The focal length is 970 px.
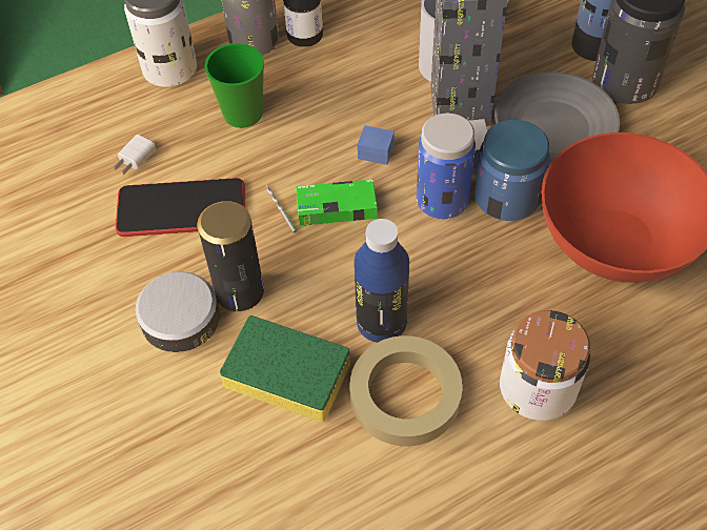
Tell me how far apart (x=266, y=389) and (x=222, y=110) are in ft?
1.28

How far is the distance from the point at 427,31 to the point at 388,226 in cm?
36.9

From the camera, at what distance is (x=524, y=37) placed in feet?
4.21

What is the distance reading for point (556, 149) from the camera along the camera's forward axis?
3.829ft

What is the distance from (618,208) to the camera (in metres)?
1.11

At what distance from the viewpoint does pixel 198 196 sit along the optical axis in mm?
1135

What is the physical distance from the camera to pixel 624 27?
3.667 feet

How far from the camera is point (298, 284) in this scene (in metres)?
1.07

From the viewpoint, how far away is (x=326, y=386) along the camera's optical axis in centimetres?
96.4

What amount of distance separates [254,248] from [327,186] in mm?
169

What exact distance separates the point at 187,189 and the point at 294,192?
4.89 inches

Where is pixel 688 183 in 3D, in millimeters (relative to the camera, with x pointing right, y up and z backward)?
(372, 91, -1076)

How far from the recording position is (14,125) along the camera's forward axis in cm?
121.5

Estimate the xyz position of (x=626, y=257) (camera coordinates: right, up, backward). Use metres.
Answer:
(0.304, 0.009, -1.078)
